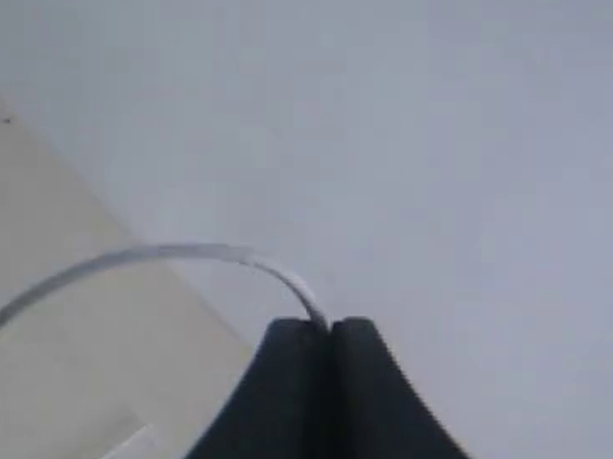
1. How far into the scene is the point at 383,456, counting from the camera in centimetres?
8.3
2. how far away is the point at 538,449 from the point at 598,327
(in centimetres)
11.2
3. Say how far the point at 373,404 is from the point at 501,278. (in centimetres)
50.0
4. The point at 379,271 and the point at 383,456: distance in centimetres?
56.5
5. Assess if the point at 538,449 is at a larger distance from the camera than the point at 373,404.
Yes
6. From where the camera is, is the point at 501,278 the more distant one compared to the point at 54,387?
No
